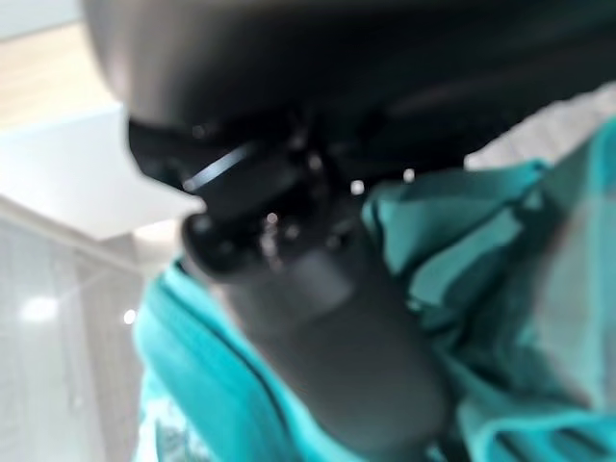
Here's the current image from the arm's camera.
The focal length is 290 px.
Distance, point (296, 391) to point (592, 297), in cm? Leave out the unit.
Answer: 6.8
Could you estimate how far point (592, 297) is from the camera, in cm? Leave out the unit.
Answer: 6.1
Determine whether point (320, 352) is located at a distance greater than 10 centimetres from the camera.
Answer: no
